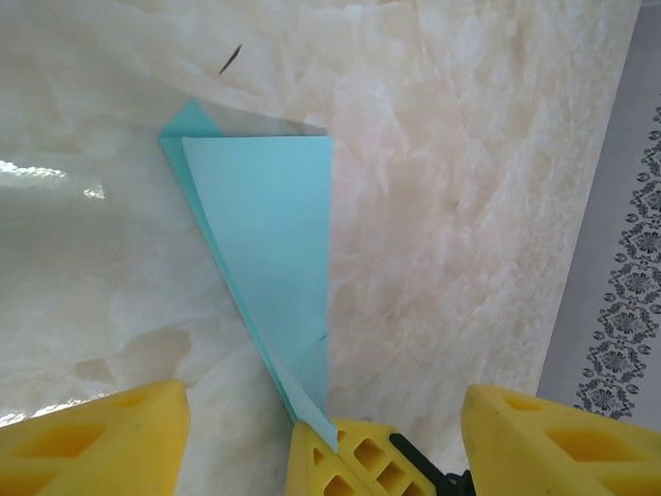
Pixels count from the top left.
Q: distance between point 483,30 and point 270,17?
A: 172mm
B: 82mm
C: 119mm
A
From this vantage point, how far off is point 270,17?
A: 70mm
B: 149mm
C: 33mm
B
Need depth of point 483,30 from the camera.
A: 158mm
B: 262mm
B
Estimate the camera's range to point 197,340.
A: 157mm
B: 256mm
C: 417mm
A
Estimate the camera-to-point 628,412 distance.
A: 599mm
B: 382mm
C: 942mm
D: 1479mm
A
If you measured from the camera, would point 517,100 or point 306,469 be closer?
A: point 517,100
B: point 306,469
B
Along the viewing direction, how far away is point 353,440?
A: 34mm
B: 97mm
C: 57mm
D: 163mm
D
